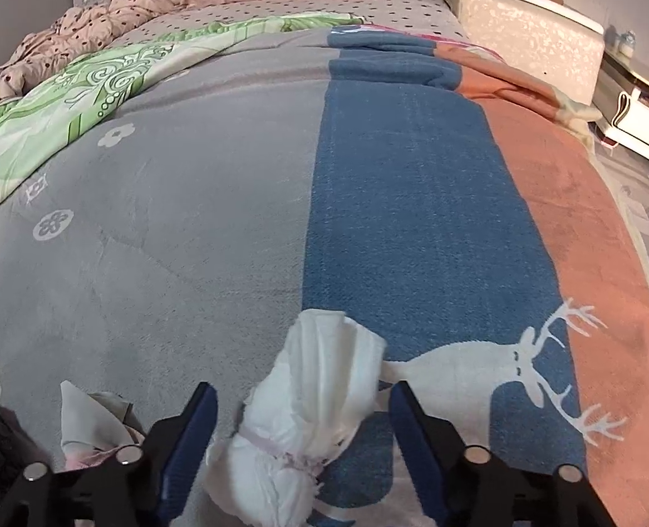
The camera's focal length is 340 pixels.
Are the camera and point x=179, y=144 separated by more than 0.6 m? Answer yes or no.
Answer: No.
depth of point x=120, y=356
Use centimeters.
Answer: 15.3 cm, roughly.
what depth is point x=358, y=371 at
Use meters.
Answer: I'd say 0.094 m.
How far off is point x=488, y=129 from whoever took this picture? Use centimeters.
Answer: It's about 23.1 cm away.
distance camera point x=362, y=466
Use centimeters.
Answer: The camera is 11.2 cm from point x=362, y=466.
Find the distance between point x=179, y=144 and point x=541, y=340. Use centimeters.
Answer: Somewhere around 29.4 cm.
